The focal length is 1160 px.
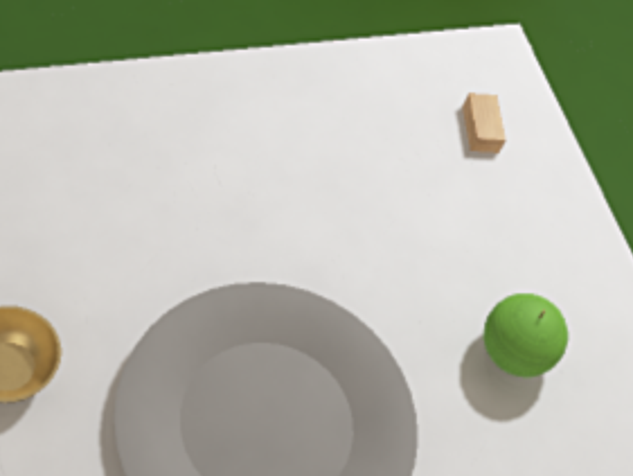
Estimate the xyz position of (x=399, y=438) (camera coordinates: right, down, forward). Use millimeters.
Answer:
(72, 172, 1001)

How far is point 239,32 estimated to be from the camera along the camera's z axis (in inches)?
90.53

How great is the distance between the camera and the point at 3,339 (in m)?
0.979

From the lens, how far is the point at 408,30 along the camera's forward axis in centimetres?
240.4

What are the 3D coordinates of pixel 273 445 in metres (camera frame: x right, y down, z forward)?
(-0.036, 0.174, 0.983)

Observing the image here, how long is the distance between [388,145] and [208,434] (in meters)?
0.370

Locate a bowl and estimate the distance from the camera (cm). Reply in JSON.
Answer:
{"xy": [5, 355], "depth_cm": 97.4}

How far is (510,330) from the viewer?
102.5 centimetres

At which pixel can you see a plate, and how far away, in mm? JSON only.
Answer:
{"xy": [266, 427], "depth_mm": 990}

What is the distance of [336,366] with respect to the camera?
1032mm

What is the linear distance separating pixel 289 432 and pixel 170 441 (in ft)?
0.335

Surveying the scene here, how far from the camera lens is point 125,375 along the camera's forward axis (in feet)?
3.197

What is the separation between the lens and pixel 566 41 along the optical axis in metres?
2.488

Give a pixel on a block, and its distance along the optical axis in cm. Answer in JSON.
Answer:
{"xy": [483, 122], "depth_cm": 119.6}

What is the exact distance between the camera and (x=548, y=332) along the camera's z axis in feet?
3.357
